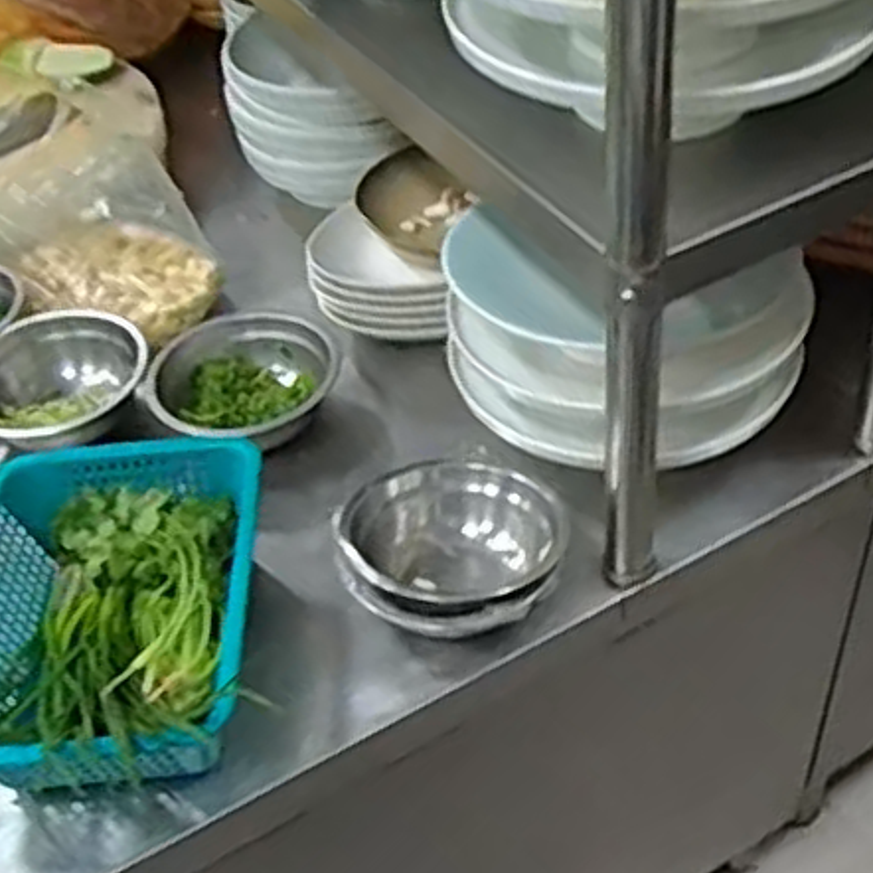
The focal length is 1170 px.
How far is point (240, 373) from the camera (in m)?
1.054
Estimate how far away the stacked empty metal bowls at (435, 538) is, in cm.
91.4
